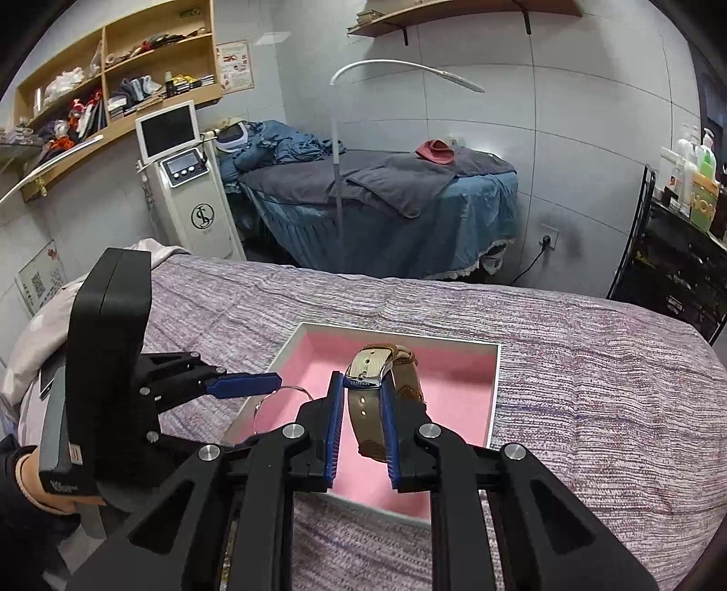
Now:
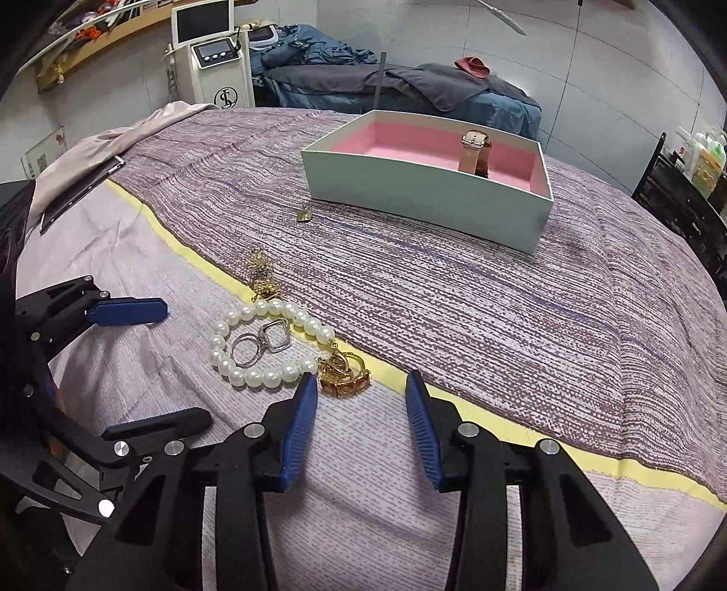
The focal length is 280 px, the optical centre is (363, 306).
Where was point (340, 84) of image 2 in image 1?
[307, 193]
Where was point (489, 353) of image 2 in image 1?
out of view
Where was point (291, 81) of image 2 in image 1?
[264, 188]
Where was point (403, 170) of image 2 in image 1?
hidden
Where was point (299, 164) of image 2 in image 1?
hidden
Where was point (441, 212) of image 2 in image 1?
[360, 509]
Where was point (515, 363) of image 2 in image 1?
out of view
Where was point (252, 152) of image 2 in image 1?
hidden
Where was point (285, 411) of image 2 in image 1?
on the gripper
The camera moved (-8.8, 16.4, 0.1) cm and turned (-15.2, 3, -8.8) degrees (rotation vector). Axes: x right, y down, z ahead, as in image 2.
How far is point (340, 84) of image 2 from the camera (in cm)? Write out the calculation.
In image 1: (307, 193)
Lens distortion: too large to triangulate
Estimated depth ~ 86.5 cm
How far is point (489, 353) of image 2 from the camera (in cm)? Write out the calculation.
In image 1: out of view, so can't triangulate
Estimated depth ~ 13.1 cm
